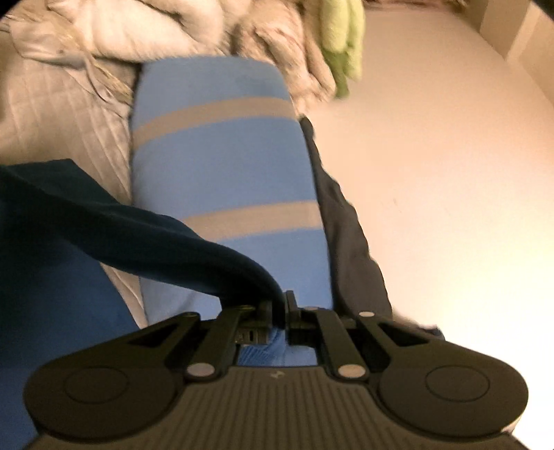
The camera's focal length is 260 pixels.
Q: For this photo, is the spot at (298,240) or the spot at (425,191) closer to the camera?
A: the spot at (298,240)
Q: Estimate, in the real 3D scene, the distance from the spot at (335,141) to the spot at (280,68). Give it in centimeters.
A: 32.3 centimeters
Q: In this picture, how far from the camera is the spot at (136,324), in centimeters?
A: 30.8 centimeters
Q: Let me know the depth of the spot at (412,83). Give it in centimeters.
A: 77.6 centimeters
Q: Depth reading at the spot at (347,181), in centimeters?
A: 75.5 centimeters
Q: farther from camera: the spot at (335,141) than the spot at (280,68)?
A: yes
